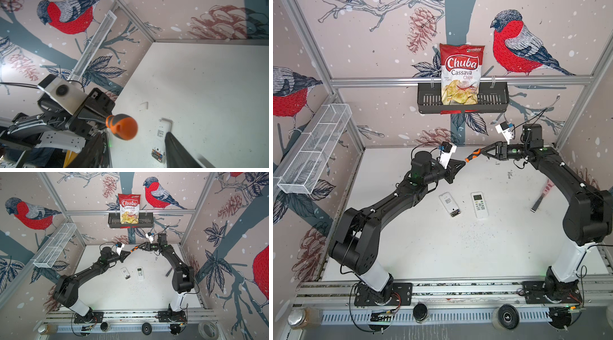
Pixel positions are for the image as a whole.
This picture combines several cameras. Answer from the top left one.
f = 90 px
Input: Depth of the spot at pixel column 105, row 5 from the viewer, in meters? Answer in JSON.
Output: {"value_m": 0.609}
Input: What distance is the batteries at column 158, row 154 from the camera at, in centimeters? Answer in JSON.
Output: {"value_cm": 33.0}
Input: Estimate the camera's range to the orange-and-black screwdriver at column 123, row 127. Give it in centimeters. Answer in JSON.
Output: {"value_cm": 9.5}
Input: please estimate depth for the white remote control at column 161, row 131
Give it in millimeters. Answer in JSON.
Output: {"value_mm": 354}
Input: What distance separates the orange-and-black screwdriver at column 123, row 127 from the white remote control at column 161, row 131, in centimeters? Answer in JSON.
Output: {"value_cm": 31.0}
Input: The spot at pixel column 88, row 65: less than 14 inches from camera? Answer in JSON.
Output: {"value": false}
